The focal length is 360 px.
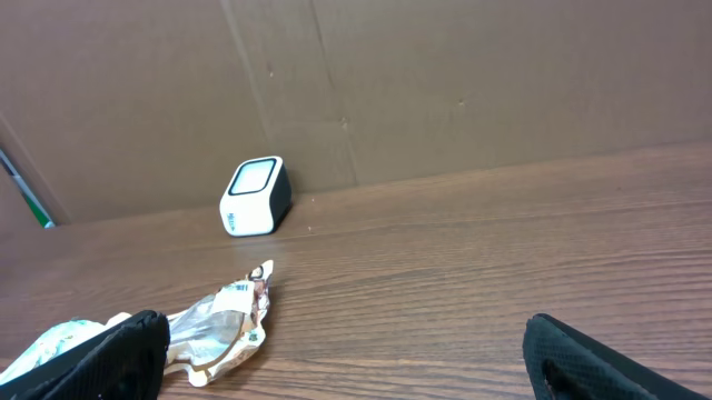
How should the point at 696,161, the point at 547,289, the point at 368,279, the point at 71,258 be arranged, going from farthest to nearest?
the point at 71,258, the point at 696,161, the point at 368,279, the point at 547,289

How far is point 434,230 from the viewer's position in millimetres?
475

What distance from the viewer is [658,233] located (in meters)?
0.371

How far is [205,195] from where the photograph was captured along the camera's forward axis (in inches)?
29.96

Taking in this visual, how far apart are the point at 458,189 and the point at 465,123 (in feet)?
0.356

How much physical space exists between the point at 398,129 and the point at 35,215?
3.322ft

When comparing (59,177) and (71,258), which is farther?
(59,177)

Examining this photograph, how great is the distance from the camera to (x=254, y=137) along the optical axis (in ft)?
2.197

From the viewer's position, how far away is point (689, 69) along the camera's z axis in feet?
1.584

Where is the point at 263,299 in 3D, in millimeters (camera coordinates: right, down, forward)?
(-93, 104, 372)

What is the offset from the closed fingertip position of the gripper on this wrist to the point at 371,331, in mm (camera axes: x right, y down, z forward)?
(17, 92, 247)

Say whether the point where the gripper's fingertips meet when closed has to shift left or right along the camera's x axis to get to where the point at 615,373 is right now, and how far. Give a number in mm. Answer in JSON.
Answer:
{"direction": "right", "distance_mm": 47}

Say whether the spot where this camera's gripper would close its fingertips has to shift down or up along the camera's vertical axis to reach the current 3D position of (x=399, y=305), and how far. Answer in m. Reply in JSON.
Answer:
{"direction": "down", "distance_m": 0.073}

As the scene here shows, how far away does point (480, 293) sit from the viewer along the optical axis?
1.159ft

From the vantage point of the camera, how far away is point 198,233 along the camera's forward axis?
2.104 feet

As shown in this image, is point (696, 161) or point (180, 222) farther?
point (180, 222)

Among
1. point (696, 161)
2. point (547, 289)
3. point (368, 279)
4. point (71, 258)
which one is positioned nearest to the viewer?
point (547, 289)

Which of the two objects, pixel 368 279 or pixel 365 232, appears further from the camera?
pixel 365 232

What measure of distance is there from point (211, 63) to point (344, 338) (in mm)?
515

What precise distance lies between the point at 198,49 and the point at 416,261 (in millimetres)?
507

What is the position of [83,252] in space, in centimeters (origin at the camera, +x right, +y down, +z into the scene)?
(-51.7, 10.5, 68.8)

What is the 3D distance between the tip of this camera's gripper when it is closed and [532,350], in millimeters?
46

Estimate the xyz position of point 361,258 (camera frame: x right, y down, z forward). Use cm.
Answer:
(1.0, 7.5, 45.5)

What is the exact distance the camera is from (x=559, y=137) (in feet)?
1.830

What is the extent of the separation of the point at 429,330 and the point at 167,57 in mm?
620

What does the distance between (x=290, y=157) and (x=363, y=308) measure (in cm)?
37.7

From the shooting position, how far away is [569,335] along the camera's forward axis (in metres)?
0.077
